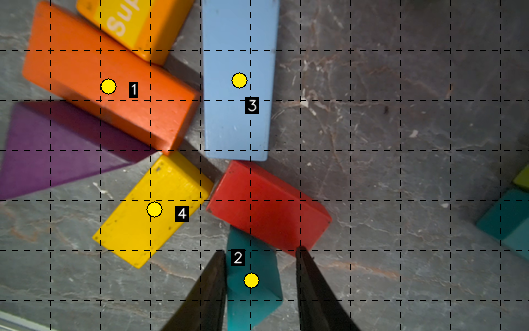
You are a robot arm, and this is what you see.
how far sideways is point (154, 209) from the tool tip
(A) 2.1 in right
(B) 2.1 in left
B
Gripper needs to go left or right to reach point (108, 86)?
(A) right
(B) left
B
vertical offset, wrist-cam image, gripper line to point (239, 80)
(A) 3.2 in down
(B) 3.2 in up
B
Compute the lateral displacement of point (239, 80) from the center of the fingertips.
0.4 in left
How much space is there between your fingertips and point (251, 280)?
0.5 in
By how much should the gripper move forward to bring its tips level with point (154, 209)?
0.3 in
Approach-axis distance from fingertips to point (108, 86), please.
0.6 in
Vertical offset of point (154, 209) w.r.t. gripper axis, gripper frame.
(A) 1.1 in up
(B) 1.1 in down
A
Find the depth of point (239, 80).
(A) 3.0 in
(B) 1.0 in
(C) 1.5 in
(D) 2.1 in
A
